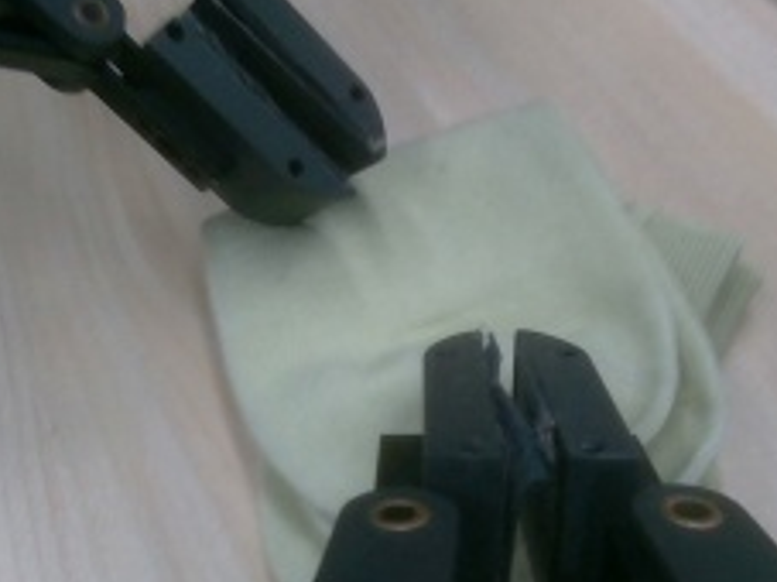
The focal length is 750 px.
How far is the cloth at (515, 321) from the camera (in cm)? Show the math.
True size ≈ 10.1 cm
Opposite edges: (235, 394), (739, 264)
Size in pixels = √((739 - 235)² + (394 - 264)²) = 520 px
Depth = focal length · true size / size in pixels = 750 · 10.1 / 520 = 14.6 cm
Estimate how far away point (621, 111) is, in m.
0.177
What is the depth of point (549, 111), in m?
0.165
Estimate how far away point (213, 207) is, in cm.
17.4
